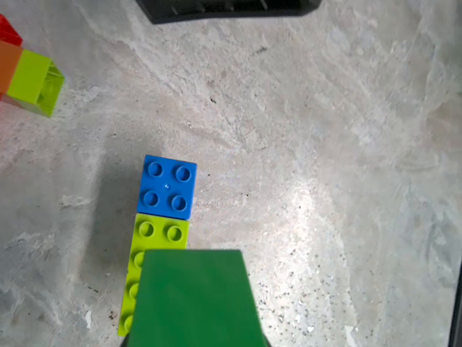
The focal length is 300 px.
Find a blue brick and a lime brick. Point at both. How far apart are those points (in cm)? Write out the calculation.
Blue brick: at (166, 195), depth ≈ 17.6 cm
Lime brick: at (38, 78), depth ≈ 19.9 cm
Difference across the image ≈ 11.2 cm
Depth difference = 19.9 - 17.6 = 2.3 cm
Total distance = sqrt(difference across the image^2 + depth difference^2) = sqrt(11.2^2 + 2.3^2) = 11.4 cm
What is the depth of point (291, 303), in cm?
23.7
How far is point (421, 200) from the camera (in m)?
0.26
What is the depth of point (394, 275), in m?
0.25
